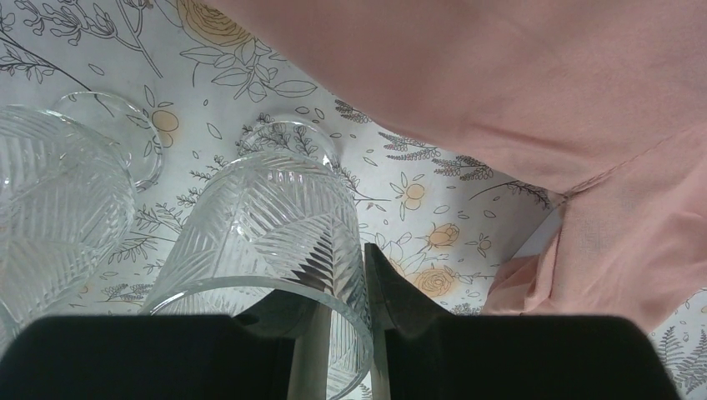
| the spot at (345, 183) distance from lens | 8.0 inches. |
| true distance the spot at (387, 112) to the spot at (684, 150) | 3.3 inches. |
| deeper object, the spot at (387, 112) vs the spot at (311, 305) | The spot at (387, 112). |
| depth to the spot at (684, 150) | 3.9 inches. |
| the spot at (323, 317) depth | 3.8 inches. |
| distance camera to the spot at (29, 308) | 3.8 inches. |
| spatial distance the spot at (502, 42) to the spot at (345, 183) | 5.2 inches. |
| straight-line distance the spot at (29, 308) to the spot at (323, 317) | 3.1 inches. |
